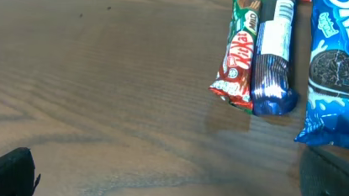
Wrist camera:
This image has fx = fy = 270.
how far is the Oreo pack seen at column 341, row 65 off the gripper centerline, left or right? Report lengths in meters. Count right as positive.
0.130
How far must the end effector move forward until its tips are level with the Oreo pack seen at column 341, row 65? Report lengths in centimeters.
10.9
